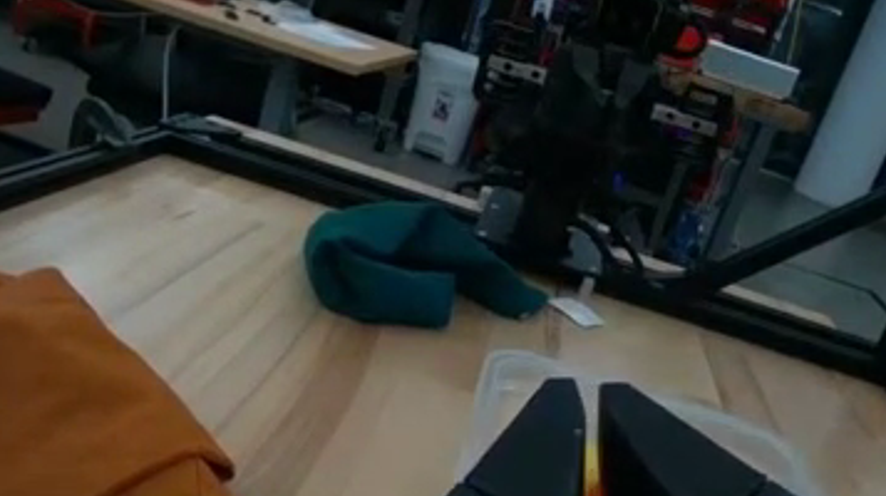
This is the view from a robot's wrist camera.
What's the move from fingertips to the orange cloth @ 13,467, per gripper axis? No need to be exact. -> left: 21 cm, then down: 11 cm, then forward: 17 cm
